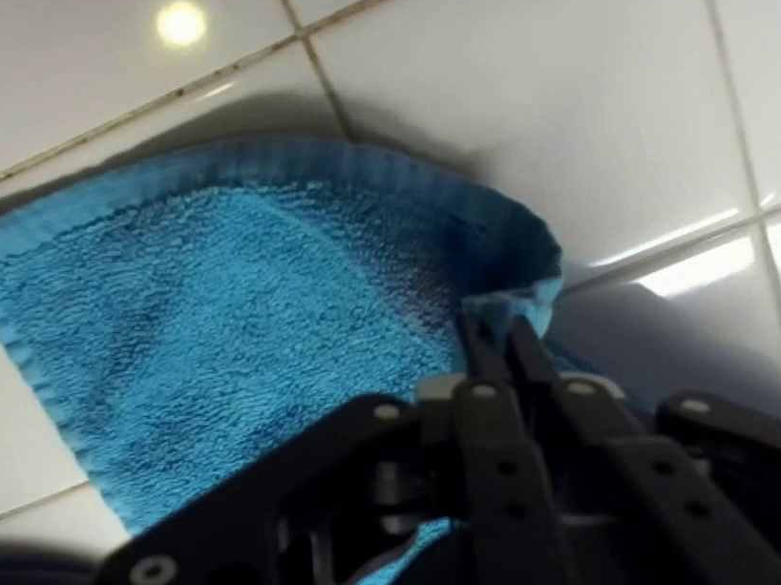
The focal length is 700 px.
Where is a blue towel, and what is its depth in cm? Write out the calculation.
Position in the image: (211, 340)
Edge pixels: (35, 391), (463, 179)
Size in pixels = √((463 - 35)² + (391 - 179)²) = 478 px
True size ≈ 15.6 cm
Distance from the camera = focal length · true size / size in pixels = 700 · 15.6 / 478 = 22.8 cm
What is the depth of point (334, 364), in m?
0.229
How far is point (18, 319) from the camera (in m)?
0.224
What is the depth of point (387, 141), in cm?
21.5
